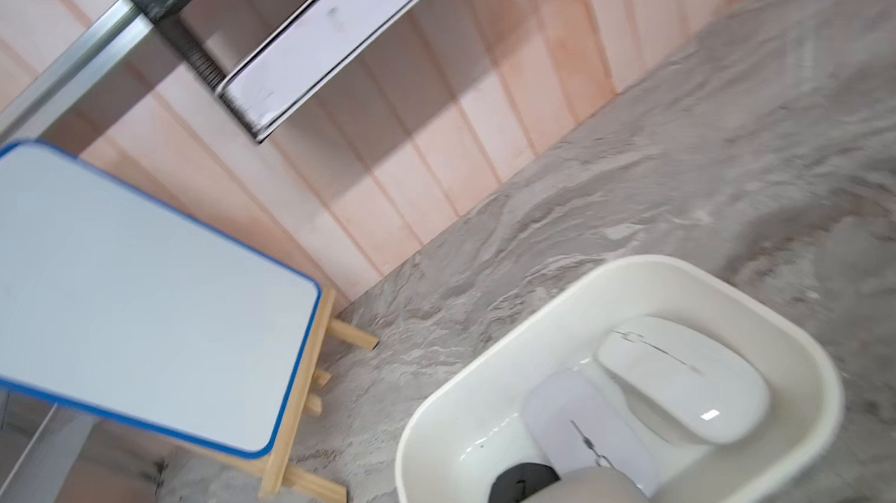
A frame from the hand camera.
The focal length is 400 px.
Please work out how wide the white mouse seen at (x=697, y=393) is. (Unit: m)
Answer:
0.067 meters
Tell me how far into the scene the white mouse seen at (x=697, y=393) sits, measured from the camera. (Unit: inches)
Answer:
9.5 inches
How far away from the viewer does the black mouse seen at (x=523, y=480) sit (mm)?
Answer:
281 millimeters
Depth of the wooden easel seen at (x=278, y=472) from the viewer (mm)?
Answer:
332 millimeters
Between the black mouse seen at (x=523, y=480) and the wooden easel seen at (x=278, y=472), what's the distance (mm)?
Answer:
200 millimeters
